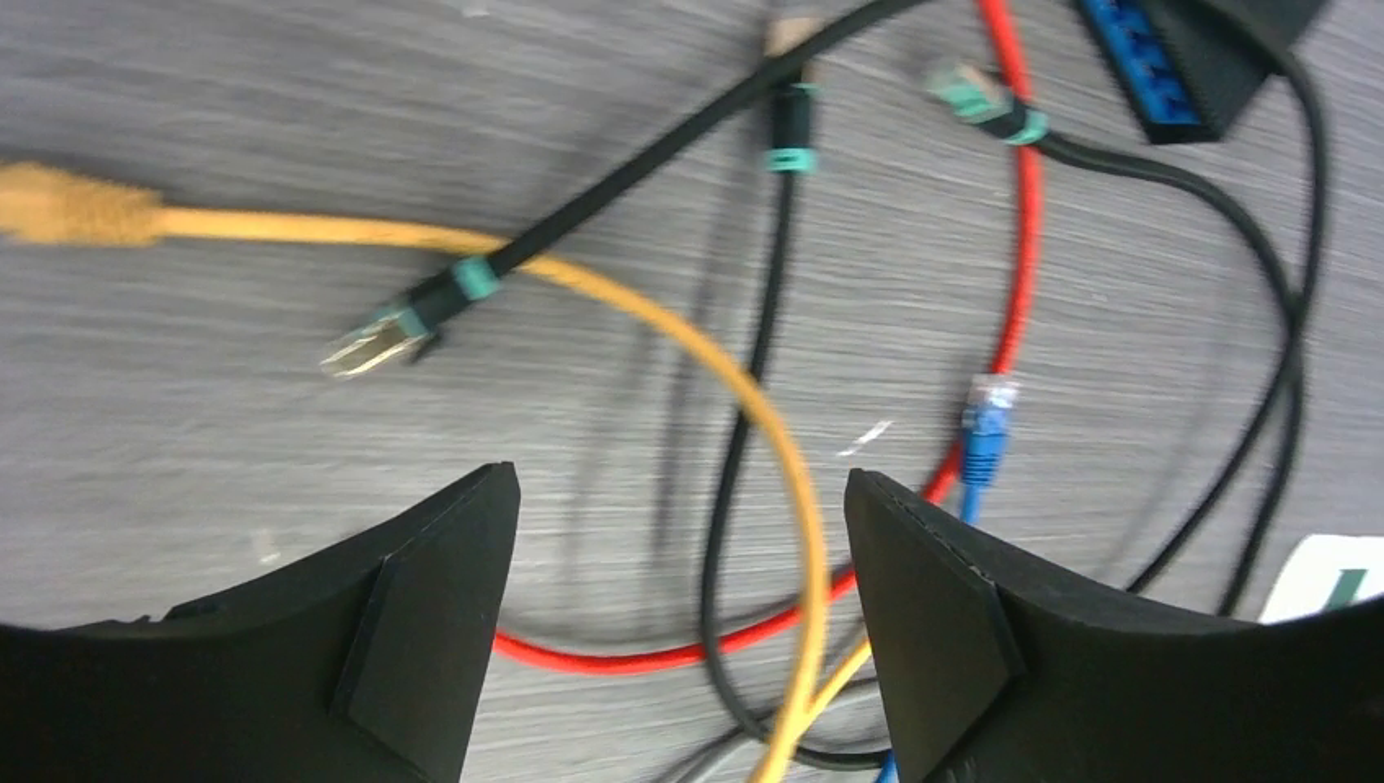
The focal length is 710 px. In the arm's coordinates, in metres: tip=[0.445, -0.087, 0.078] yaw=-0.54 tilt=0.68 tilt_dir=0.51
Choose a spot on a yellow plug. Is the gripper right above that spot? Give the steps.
Yellow plug: pixel (64, 207)
Where the gripper would land: (597, 395)
Gap right in the image ~ -0.109 m
Gap up in the image ~ 0.055 m
Image right, in the arm's axes = (cos(yaw), sin(yaw)) = (cos(-0.54), sin(-0.54)) = (0.858, -0.514)
Image up, in the arm's axes = (-sin(yaw), cos(yaw)) = (0.514, 0.858)
Move = gap right * image right + gap up * image up = -0.109 * (0.858, -0.514) + 0.055 * (0.514, 0.858) = (-0.065, 0.103) m
New position = tip + move = (0.445, -0.087) + (-0.065, 0.103) = (0.380, 0.016) m
Length of the move = sqrt((-0.065)**2 + 0.103**2) = 0.122 m
Lined up (within 0.02 m)? 0.122 >= 0.02, so no
